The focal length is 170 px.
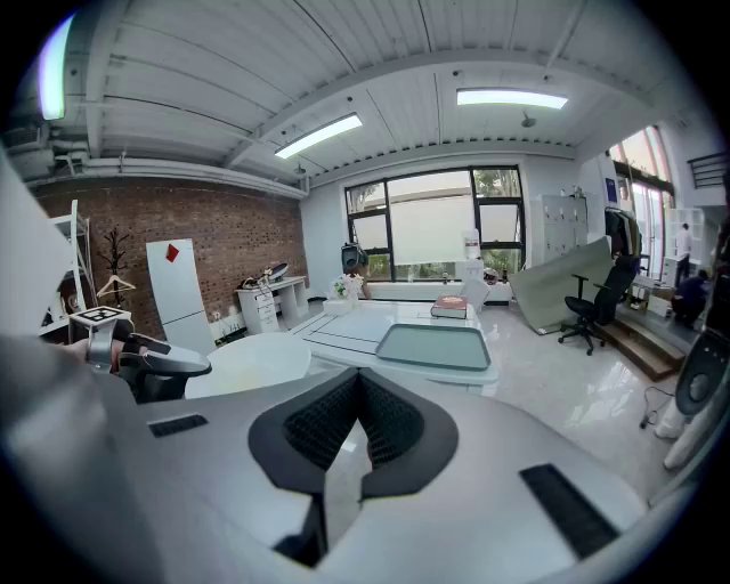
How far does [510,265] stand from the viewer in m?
2.685

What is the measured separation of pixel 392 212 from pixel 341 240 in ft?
4.090

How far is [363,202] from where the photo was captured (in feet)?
11.747

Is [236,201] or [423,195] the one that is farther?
[423,195]

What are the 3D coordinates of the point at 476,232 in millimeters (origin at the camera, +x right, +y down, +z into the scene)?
(1775, -847, 2345)

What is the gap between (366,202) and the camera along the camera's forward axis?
11.646 feet

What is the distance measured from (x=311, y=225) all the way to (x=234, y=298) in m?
2.373

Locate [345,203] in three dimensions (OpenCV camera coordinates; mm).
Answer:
(-395, -1854, 3631)

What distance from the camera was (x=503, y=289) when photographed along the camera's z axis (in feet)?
8.363

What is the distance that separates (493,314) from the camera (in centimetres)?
241.1

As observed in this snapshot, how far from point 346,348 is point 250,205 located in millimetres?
3428

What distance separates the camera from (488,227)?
8.844 ft

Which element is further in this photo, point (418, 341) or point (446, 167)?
point (446, 167)

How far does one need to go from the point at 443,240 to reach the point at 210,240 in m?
4.052

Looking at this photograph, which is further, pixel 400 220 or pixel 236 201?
pixel 400 220

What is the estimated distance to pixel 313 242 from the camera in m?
4.014

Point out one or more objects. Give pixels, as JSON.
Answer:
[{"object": "plate", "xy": [245, 364]}]

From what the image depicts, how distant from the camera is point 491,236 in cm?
271.6
